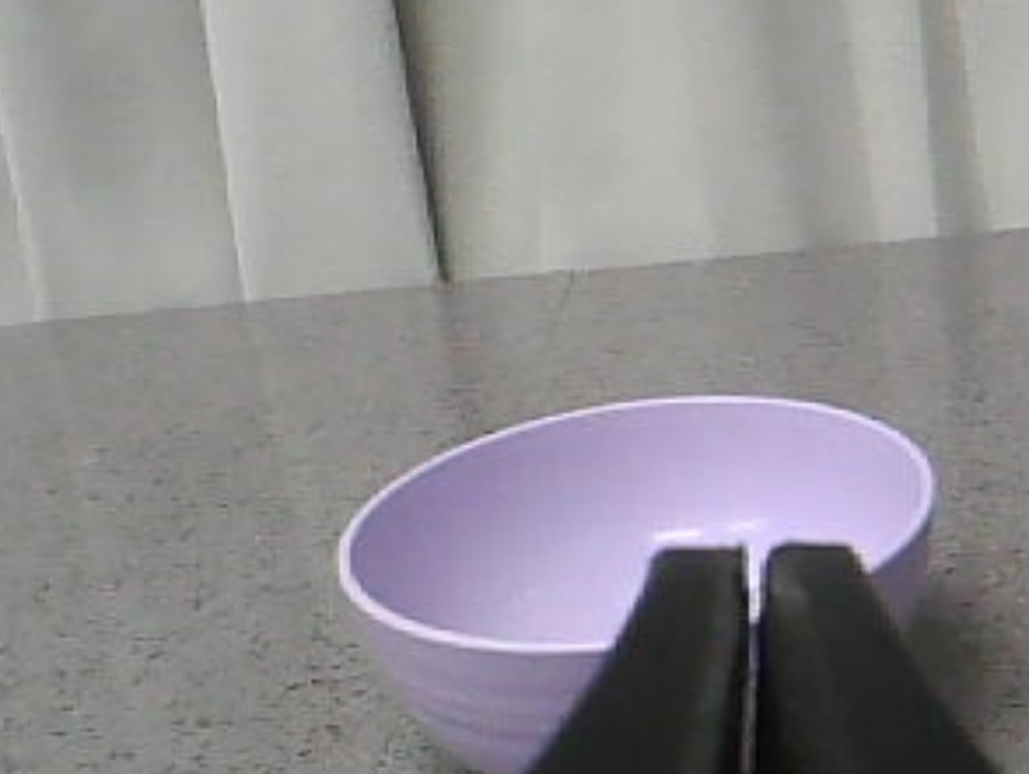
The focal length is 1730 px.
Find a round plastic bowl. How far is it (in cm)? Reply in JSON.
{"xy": [491, 572], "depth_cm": 42.9}
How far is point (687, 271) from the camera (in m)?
0.802
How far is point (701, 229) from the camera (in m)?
0.825
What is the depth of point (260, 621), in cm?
48.8
